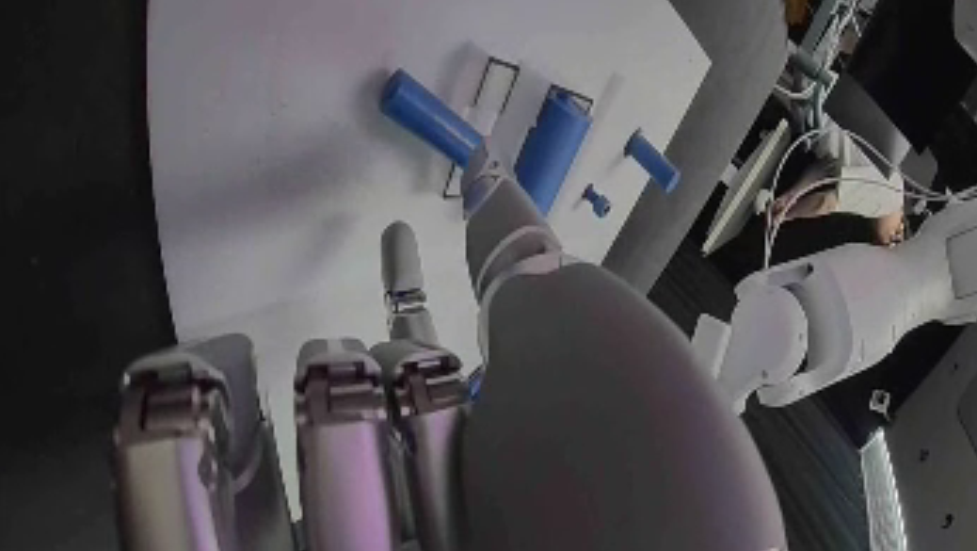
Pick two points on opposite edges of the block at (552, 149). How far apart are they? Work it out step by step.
Real span ≈ 2.6 cm
Edge pixels: (526, 137), (574, 160)
Span in the image = √((574 - 526)² + (160 - 137)²) = 53 px
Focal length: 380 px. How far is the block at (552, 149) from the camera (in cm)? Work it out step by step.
Depth = focal length × real span / span in the image = 380 × 2.6 / 53 = 18.6 cm
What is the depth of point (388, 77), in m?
0.131
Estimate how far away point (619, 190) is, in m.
0.326
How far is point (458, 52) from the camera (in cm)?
14.5
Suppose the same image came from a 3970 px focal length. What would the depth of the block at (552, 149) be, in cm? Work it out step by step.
Depth = focal length × real span / span in the image = 3970 × 2.6 / 53 = 194.8 cm
